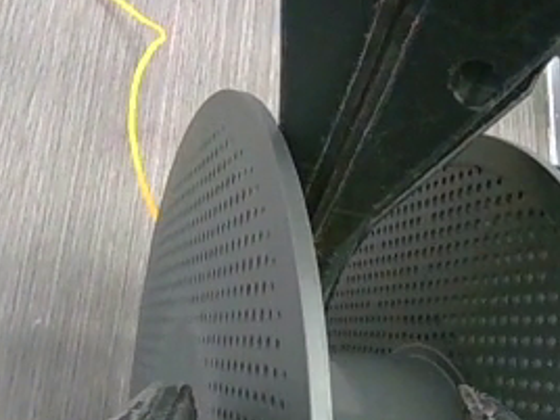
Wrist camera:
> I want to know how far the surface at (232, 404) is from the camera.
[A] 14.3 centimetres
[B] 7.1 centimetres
A
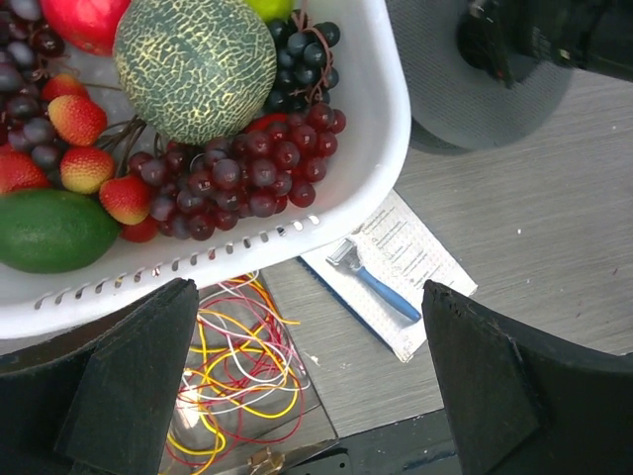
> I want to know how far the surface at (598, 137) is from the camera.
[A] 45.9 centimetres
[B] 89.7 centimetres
A
